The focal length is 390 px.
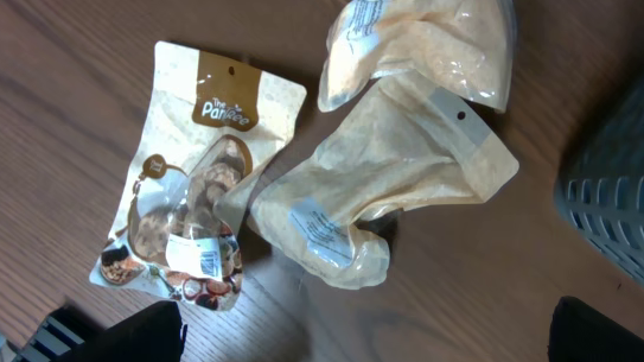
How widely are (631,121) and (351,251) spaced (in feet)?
0.799

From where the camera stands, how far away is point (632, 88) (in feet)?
1.131

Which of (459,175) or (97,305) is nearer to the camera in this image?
(459,175)

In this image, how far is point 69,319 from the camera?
37.9 centimetres

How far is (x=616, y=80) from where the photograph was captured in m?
0.363

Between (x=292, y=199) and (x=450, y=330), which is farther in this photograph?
(x=450, y=330)

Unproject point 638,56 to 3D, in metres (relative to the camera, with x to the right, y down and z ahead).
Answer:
(0.312, -0.123, 0.362)

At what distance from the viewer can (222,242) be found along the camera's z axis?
0.333 m

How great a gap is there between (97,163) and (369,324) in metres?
0.305

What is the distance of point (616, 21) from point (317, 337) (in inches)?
16.81

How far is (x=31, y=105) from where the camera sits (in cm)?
38.1

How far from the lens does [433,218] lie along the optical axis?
1.212 ft

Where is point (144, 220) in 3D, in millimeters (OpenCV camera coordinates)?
(-163, 36, 362)

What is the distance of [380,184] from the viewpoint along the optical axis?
0.323 meters

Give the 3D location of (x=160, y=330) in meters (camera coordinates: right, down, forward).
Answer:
(-0.036, 0.033, 0.087)

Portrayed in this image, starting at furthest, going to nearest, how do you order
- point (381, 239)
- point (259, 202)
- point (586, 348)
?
point (259, 202) → point (381, 239) → point (586, 348)

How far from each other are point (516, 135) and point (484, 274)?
0.140m

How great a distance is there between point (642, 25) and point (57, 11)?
56.5cm

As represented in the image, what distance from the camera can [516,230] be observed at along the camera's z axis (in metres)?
0.368

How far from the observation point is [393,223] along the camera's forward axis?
371 mm

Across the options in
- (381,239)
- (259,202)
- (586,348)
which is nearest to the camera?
(586,348)

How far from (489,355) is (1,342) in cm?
48.1
